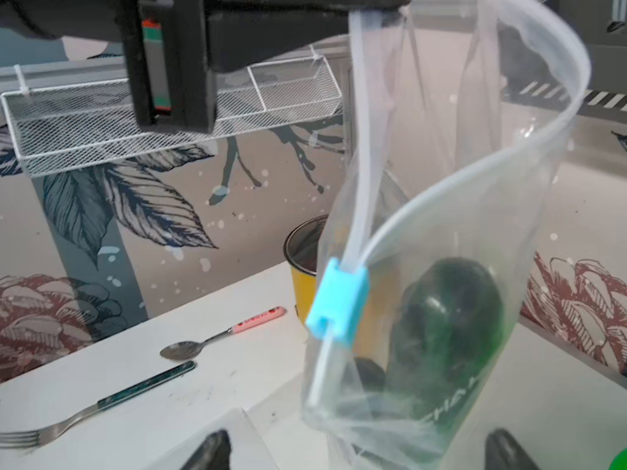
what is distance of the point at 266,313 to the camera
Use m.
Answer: 0.669 meters
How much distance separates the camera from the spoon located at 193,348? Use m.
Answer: 0.625 meters
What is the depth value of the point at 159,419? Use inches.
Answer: 20.9 inches
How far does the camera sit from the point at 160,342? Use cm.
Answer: 64.5 centimeters
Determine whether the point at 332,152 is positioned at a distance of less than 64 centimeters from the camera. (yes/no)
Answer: no
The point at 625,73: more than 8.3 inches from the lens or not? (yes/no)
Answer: yes
